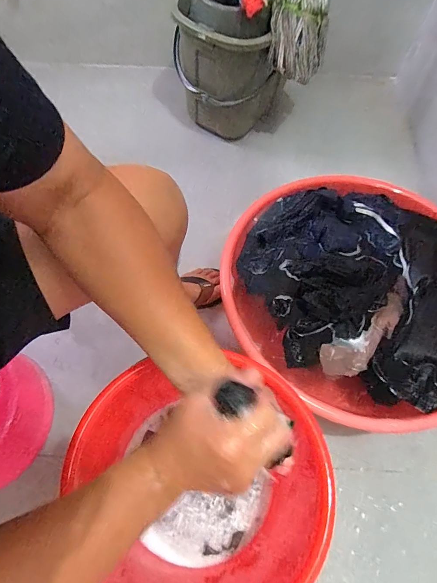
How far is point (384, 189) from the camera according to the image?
0.86 m

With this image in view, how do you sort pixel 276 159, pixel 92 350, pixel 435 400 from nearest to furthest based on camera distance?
1. pixel 435 400
2. pixel 92 350
3. pixel 276 159

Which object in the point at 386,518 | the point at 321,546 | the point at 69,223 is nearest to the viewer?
the point at 69,223

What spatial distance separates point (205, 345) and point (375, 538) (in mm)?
646

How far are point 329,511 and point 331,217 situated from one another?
1.916 feet

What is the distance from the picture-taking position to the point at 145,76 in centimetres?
120.4

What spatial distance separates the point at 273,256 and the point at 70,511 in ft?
1.96

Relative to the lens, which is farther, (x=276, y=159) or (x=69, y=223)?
(x=276, y=159)

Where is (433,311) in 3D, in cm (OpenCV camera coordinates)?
(42.8, 4.6, 71.2)

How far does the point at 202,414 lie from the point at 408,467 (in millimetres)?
664

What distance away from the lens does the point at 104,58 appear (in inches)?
47.34

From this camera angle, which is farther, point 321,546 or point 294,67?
point 294,67

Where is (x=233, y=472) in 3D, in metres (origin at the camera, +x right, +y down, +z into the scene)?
(0.012, 0.152, 0.276)

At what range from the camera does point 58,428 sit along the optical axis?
2.379 feet

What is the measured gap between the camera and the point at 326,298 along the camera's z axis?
683 millimetres

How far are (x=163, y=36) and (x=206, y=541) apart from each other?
4.490 ft

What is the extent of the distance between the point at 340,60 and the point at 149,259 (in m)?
1.42

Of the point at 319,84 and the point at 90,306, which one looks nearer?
the point at 90,306

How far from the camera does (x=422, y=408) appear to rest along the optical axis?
0.62m

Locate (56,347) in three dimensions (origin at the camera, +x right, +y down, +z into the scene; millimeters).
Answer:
(-399, 143, 813)

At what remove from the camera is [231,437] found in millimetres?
278

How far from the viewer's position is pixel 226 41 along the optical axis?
0.89 meters

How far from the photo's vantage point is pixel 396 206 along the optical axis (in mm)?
836
